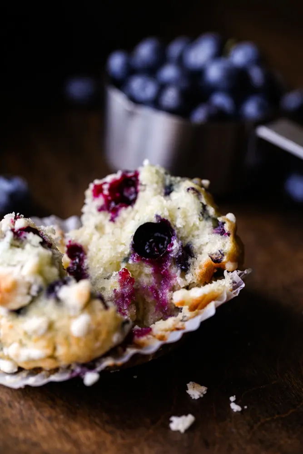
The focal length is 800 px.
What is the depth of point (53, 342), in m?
0.236
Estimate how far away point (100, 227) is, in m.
0.286
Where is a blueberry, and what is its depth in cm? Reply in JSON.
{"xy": [152, 239], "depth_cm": 26.8}
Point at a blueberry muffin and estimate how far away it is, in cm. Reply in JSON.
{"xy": [153, 243], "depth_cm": 26.8}
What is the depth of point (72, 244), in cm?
28.1
